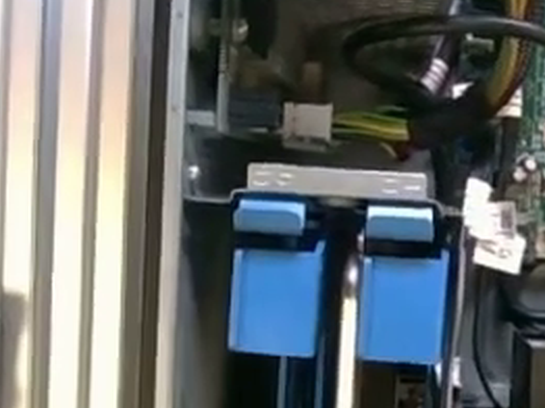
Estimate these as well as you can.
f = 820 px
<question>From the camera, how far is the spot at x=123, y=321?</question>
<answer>0.378 m.</answer>
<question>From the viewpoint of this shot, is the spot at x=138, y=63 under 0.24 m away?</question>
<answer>No.</answer>
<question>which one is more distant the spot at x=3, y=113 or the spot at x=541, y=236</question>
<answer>The spot at x=3, y=113.</answer>
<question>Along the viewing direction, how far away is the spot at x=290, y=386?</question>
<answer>0.230 m.</answer>
